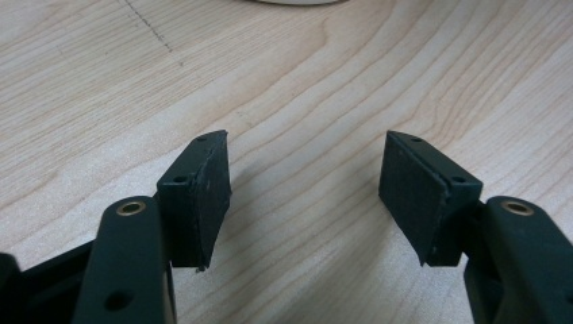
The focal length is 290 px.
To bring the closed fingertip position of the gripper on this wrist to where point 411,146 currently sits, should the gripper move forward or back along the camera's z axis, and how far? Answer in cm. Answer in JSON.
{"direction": "back", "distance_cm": 3.0}

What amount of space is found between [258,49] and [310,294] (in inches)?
4.29

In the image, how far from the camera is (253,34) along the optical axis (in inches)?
5.66

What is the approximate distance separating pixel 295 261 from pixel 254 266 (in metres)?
0.013

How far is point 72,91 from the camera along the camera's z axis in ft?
0.418

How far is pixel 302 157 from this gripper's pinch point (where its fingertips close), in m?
0.006

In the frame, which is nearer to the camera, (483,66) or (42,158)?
(42,158)

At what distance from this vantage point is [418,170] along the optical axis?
2.93 inches

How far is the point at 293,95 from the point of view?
128 millimetres

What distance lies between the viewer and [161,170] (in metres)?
0.111

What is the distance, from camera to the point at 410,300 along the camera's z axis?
0.092 m

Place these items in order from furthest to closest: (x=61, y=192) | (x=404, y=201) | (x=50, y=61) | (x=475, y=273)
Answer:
(x=50, y=61) → (x=61, y=192) → (x=404, y=201) → (x=475, y=273)

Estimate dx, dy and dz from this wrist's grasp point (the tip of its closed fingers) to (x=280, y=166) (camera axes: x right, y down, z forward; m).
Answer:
(-0.012, 0.000, 0.001)

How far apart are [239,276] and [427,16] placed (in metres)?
0.154

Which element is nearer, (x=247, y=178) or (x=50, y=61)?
(x=247, y=178)

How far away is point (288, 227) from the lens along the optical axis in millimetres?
102

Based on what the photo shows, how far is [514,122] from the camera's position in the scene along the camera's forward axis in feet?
0.403

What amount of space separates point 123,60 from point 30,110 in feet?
0.142

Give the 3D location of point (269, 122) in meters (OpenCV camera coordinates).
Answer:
(-0.007, -0.017, 0.122)

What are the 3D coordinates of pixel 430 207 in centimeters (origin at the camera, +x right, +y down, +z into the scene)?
(3.4, 1.1, 6.9)

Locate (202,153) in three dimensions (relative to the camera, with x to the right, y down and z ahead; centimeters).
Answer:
(-2.3, -0.2, 8.0)

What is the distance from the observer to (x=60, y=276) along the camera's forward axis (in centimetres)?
6.0

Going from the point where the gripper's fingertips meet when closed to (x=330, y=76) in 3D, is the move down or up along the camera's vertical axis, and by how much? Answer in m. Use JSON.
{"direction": "up", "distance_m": 0.041}

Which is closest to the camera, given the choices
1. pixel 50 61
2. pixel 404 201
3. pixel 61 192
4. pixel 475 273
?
pixel 475 273

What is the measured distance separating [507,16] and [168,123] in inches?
6.98

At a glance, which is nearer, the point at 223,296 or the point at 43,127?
the point at 223,296
